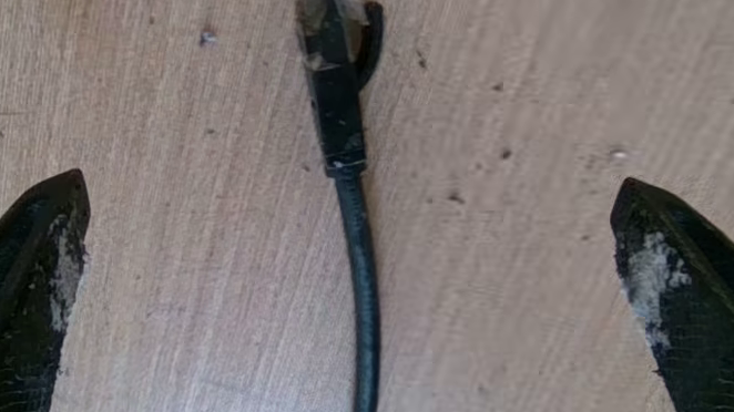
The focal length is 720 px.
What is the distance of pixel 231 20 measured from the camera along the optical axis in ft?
0.421

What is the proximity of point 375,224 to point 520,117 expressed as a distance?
0.113 feet

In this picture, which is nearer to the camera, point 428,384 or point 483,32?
point 483,32

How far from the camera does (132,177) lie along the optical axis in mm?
136

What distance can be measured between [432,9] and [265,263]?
5.9 cm

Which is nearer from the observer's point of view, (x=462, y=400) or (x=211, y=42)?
(x=211, y=42)

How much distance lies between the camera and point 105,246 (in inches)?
5.51

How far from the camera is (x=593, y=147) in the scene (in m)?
0.146

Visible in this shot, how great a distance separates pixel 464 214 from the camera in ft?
0.485

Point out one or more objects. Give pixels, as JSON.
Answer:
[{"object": "cable", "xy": [360, 318]}]

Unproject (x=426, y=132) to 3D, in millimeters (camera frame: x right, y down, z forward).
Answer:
(11, -14, 141)

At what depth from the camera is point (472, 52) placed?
13.6cm

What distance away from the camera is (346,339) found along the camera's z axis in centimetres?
15.6

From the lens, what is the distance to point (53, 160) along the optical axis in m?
0.132

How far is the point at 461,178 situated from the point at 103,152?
0.069 metres

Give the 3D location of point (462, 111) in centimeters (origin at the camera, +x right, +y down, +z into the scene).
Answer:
(1.8, -1.8, 14.0)

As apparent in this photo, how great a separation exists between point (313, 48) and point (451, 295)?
0.199 feet
